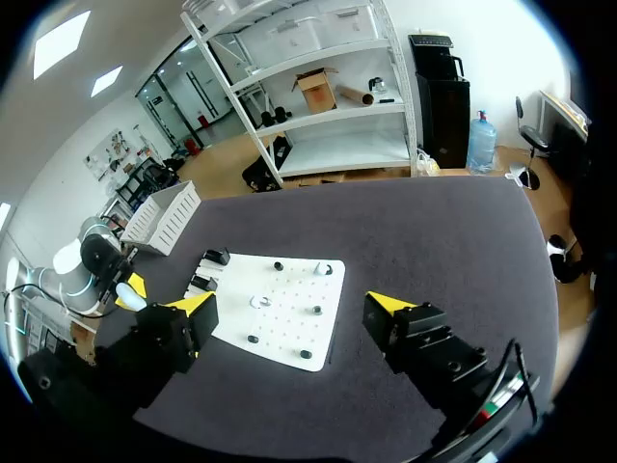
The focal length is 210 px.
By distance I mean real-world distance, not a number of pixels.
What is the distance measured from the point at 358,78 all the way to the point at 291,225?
1491mm

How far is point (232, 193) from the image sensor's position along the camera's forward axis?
6.960 ft

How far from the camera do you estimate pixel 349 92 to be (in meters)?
1.17

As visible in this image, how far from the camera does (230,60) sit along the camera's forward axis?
228.7 centimetres

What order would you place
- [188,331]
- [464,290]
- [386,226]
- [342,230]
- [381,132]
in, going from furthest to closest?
1. [381,132]
2. [342,230]
3. [386,226]
4. [464,290]
5. [188,331]

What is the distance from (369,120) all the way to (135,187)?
4033 mm

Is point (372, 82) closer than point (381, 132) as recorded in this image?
Yes

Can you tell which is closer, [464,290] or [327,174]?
[464,290]

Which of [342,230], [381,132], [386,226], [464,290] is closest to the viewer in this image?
[464,290]

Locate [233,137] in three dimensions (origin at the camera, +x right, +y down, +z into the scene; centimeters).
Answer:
(-123.6, -172.7, 363.2)

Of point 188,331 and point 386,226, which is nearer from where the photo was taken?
point 188,331

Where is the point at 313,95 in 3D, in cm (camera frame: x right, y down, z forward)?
(11.0, -82.5, 111.5)

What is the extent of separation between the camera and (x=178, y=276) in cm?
41.6

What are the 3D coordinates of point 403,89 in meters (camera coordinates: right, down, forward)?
(0.602, -0.765, 0.842)

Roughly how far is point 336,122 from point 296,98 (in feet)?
1.38

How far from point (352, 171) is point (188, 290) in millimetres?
1548

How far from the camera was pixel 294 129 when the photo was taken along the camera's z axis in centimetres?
186.7

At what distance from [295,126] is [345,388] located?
1.44 m

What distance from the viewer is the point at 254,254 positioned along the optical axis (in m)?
0.37

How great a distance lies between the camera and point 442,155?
1175mm

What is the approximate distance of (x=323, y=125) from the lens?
5.685 ft

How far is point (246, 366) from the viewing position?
0.768 feet

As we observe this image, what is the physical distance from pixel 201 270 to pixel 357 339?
326 millimetres
